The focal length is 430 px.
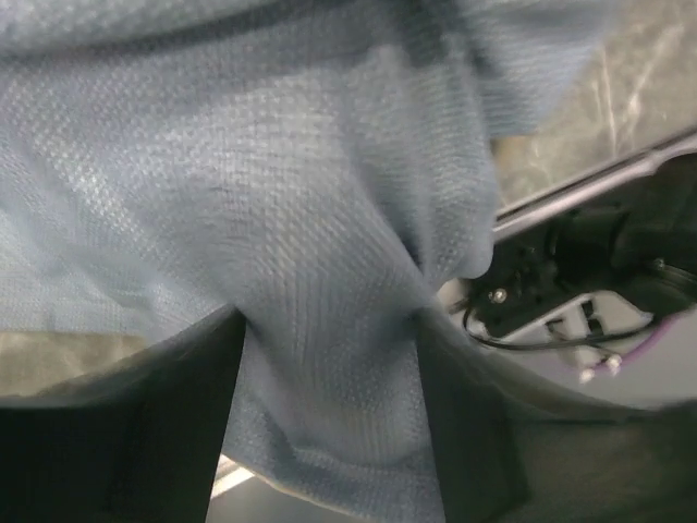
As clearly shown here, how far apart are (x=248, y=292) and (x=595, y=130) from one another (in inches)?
13.98

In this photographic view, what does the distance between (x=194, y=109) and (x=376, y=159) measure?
0.055 metres

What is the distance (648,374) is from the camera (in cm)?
37.8

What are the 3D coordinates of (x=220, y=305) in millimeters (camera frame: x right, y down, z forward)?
(-45, 15, 150)

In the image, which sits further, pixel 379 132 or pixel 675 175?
pixel 675 175

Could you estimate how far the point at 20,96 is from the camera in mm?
121

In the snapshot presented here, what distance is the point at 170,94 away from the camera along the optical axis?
0.120 m

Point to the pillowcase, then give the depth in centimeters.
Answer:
(315, 217), 12.6 centimeters

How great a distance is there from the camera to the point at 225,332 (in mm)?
128

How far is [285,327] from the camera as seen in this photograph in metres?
0.135

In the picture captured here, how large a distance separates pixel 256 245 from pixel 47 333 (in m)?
0.214

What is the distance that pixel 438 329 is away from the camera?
4.76 inches

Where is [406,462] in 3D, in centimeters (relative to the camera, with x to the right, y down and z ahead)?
(2.2, 7.1, 15.2)

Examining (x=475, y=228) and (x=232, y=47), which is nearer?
(x=232, y=47)

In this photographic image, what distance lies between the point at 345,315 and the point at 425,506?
0.257 feet

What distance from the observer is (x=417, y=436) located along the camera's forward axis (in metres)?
0.148

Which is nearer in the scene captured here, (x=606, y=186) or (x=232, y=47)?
(x=232, y=47)

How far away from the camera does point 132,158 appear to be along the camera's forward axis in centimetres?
13.1
